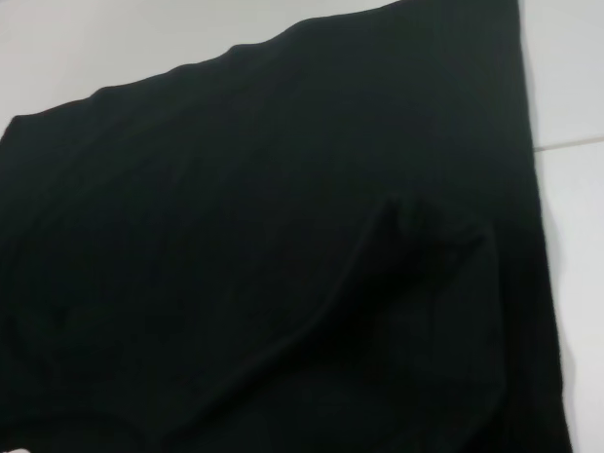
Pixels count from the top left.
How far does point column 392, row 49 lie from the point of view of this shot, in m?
0.458
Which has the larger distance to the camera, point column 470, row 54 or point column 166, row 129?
point column 166, row 129
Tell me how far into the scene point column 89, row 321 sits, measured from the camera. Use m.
0.392
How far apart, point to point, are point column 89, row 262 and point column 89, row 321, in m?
0.060
